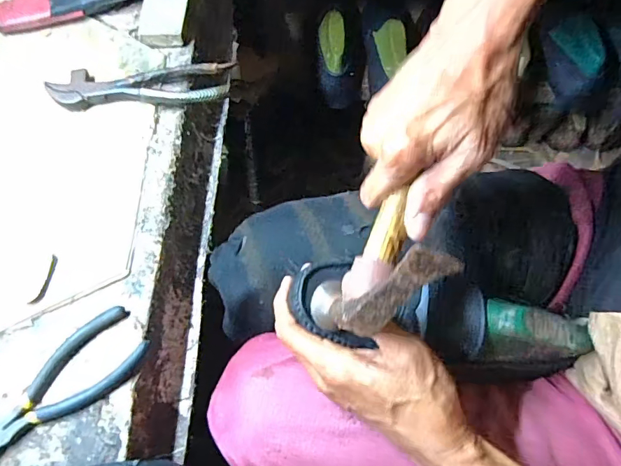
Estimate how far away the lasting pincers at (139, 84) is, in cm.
45.3
